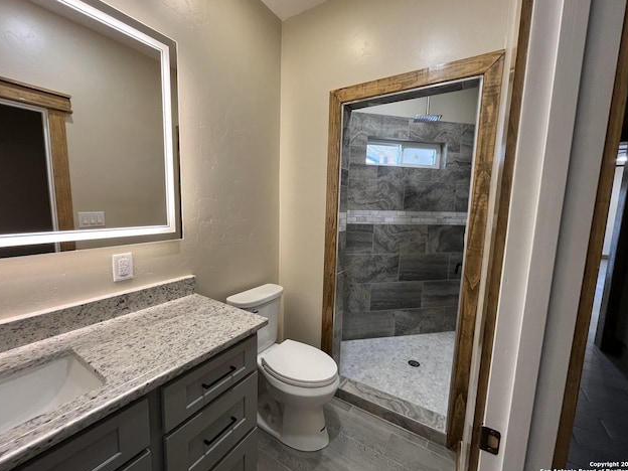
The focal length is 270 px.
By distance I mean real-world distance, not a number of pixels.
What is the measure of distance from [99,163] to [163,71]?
53cm

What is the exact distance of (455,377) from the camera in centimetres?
150

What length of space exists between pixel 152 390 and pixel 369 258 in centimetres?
216

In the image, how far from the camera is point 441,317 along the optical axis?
9.49ft

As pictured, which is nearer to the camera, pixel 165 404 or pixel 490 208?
pixel 165 404

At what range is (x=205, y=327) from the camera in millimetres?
1107

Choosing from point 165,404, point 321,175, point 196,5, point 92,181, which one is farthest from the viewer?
point 321,175

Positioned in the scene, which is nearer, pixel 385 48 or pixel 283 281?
pixel 385 48

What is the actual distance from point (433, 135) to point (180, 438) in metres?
2.90

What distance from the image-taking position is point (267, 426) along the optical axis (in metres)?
1.67

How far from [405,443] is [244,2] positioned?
9.20 ft

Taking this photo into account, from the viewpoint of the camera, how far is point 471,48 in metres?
1.33

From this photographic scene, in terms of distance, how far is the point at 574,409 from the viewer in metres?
0.41

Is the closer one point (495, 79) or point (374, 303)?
point (495, 79)

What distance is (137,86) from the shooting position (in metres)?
1.20

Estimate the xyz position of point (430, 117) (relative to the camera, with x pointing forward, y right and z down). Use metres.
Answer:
(2.45, 1.07, -1.09)

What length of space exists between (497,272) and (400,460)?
5.15 ft

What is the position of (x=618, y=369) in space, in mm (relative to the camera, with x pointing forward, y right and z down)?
(1916, 2188, 965)

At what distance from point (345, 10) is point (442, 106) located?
56.3 inches

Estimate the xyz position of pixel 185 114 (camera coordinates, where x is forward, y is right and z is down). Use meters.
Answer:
(1.37, -0.66, -0.62)

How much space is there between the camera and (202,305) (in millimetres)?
1337

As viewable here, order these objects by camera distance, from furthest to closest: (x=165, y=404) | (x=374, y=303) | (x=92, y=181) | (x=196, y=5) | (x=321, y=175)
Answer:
(x=374, y=303)
(x=321, y=175)
(x=196, y=5)
(x=92, y=181)
(x=165, y=404)

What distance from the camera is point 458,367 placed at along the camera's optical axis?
148cm
